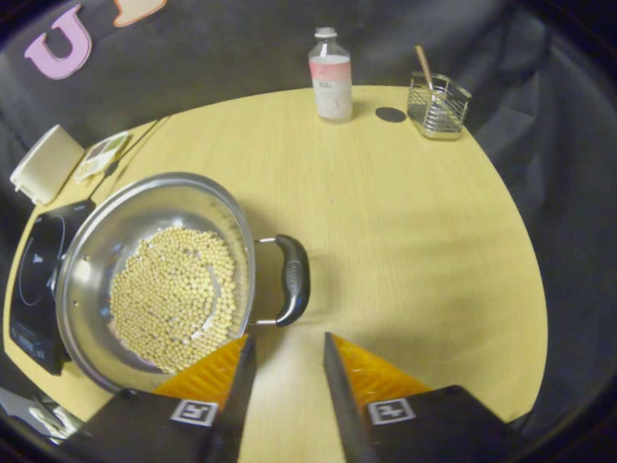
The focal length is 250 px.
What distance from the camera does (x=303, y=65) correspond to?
0.391 meters

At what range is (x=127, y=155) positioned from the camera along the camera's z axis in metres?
0.429

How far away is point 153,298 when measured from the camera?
0.247 meters

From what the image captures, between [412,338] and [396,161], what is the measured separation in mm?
252

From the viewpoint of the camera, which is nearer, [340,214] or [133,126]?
[340,214]

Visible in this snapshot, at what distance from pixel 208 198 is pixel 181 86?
409 millimetres

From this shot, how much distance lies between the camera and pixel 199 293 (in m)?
0.247

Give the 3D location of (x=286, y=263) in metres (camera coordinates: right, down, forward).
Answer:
(-0.016, 0.026, 0.178)

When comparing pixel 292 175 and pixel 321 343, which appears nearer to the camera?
pixel 321 343

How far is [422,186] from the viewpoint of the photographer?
289mm

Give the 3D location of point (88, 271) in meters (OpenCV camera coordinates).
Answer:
(-0.295, 0.059, 0.232)

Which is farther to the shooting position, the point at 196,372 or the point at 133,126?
the point at 133,126

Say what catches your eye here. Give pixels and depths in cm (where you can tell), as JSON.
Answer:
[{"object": "pot", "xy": [158, 280], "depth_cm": 26.0}, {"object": "bottle", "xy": [330, 83], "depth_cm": 29.7}, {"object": "induction cooktop", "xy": [38, 291]}, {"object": "wire basket", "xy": [436, 102]}, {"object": "yellow bench", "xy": [398, 218], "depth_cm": 27.0}]

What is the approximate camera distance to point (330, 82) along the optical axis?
29.6cm

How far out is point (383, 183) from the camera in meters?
0.298

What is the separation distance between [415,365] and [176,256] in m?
0.300

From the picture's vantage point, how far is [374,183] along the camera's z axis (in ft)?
0.982

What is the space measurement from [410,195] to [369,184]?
0.053m
